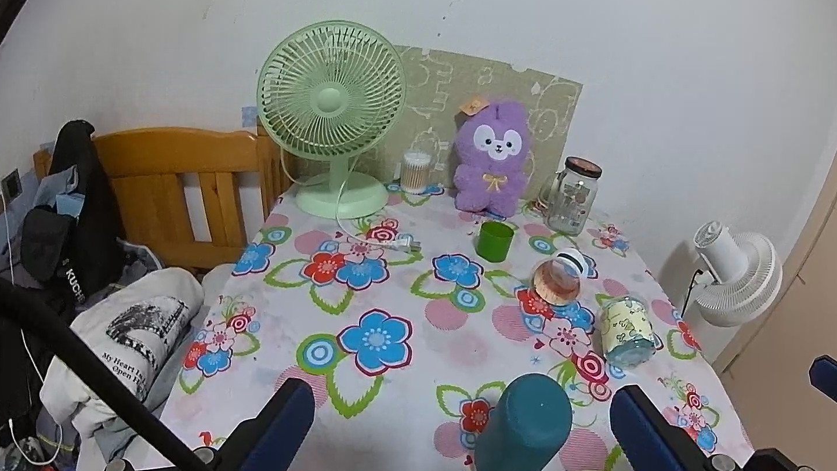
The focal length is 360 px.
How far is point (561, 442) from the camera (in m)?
0.22
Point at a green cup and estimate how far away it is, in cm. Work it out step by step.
Pixel: (495, 239)
Endpoints: (476, 235), (510, 246)
Size in the image = √((510 - 476)² + (246 - 235)²) = 36 px
True size ≈ 5.5 cm
Distance from the camera = focal length × true size / size in the image = 360 × 5.5 / 36 = 55.0 cm
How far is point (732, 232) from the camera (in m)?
0.90
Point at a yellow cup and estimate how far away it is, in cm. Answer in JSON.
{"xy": [626, 331], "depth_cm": 39.6}
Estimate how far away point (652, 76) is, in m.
0.62
